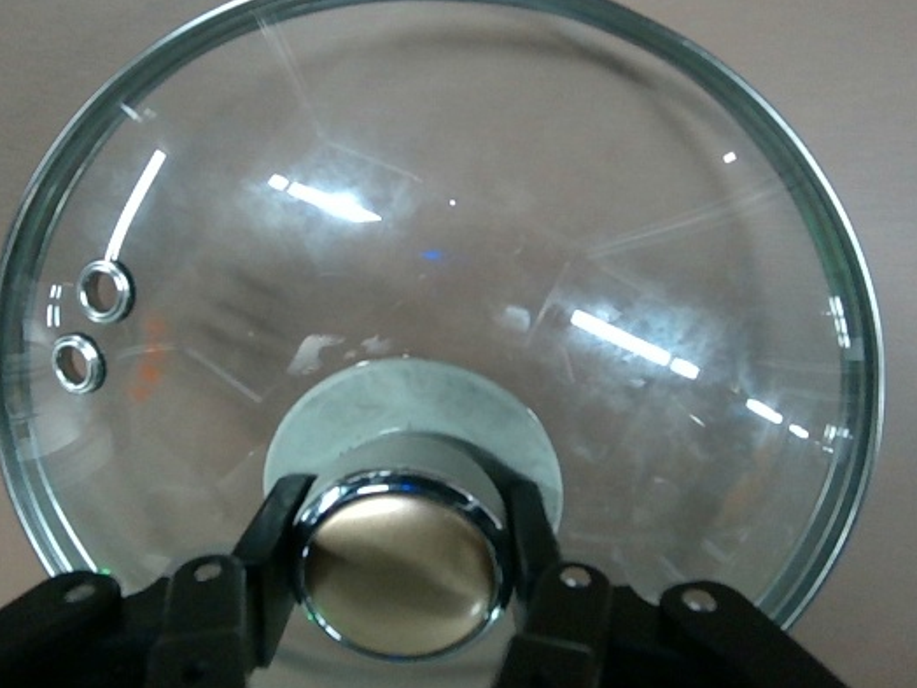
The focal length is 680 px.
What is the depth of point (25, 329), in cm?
17.9
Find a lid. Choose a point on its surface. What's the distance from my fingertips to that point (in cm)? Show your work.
Where the fingertips would meet: pixel (407, 540), depth ≈ 16.4 cm
Lid: pixel (473, 170), depth ≈ 18.1 cm
Ahead = object depth − fingertip depth = 18.1 − 16.4 = 1.7 cm
Right of the fingertips ≈ 1.7 cm
Down from the fingertips ≈ -9.3 cm
Straight-line distance = √(ahead² + right² + down²) = √(1.7² + 1.7² + (-9.3)²) = 9.6 cm
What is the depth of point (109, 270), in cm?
18.7
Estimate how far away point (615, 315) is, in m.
0.189
